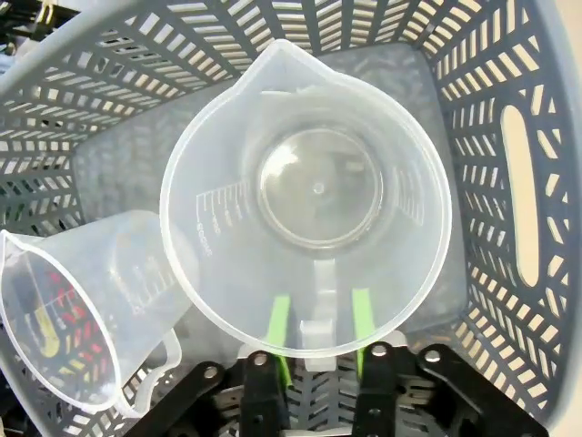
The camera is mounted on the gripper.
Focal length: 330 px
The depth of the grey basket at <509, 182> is one hundred thirty-three millimetres.
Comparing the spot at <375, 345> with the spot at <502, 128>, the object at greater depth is the spot at <502, 128>.
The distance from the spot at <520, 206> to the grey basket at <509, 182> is thirteen millimetres.
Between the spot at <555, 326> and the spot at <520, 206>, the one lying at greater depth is the spot at <520, 206>.
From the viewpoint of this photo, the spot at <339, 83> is ninety-three millimetres away.
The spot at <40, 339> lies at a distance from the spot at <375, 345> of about one hundred eighty-eight millimetres.
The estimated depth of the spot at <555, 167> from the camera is ninety-four millimetres.
